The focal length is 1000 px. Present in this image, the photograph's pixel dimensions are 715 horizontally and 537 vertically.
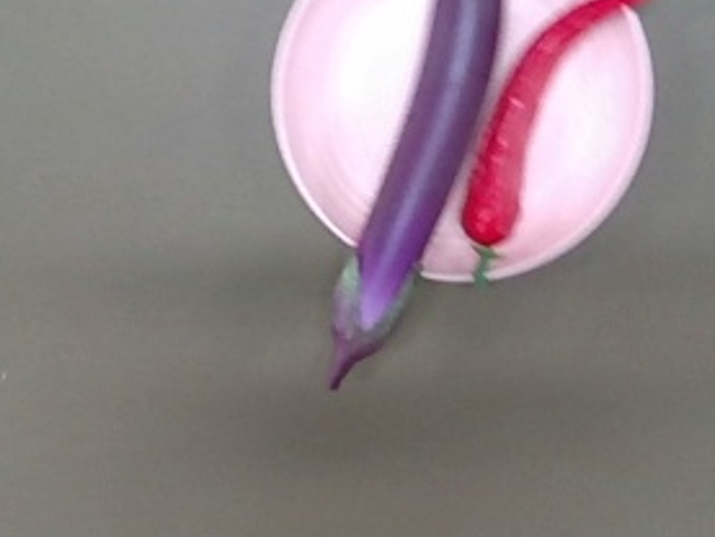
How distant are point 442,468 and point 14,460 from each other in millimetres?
264

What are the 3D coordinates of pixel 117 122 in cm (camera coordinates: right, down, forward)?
(-13.7, -8.3, 56.6)

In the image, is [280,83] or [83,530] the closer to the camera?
[280,83]

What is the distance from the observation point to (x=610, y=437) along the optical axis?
1.926 feet

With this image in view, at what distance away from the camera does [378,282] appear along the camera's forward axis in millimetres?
529

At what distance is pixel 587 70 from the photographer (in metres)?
0.535

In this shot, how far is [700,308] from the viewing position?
1.860 ft

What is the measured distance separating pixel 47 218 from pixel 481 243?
9.91 inches

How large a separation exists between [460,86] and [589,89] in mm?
76

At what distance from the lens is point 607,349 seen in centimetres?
57.6

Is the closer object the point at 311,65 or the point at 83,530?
the point at 311,65

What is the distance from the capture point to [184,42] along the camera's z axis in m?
0.553

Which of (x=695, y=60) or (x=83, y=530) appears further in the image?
(x=83, y=530)

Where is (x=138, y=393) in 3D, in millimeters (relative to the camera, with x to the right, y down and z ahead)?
(-133, 75, 602)

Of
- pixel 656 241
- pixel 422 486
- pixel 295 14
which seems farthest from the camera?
pixel 422 486

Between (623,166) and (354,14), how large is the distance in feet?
0.542

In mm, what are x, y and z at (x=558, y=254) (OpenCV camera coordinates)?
(109, -8, 548)

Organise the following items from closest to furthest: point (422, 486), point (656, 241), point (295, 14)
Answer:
1. point (295, 14)
2. point (656, 241)
3. point (422, 486)

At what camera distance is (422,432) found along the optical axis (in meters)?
0.594

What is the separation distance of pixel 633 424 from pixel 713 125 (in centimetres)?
17.6

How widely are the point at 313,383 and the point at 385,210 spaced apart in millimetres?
126

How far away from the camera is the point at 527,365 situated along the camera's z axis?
0.581m

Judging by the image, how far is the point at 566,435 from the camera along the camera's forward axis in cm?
58.9
